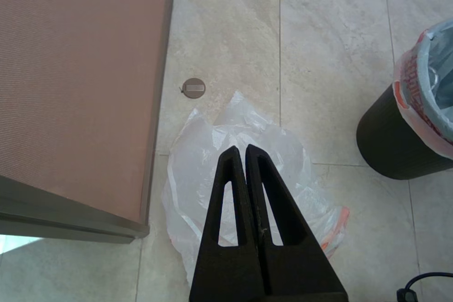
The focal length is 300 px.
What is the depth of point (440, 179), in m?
0.728
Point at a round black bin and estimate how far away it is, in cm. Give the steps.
Pixel: (394, 150)
Edge pixels: (367, 111), (425, 174)
Apparent size = sqrt((425 - 367)**2 + (174 - 111)**2) = 86 px
True size ~ 18.4 cm
Distance = focal length * true size / apparent size = 300 * 18.4 / 86 = 64.2 cm
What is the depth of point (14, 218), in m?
0.260
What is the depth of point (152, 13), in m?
0.647
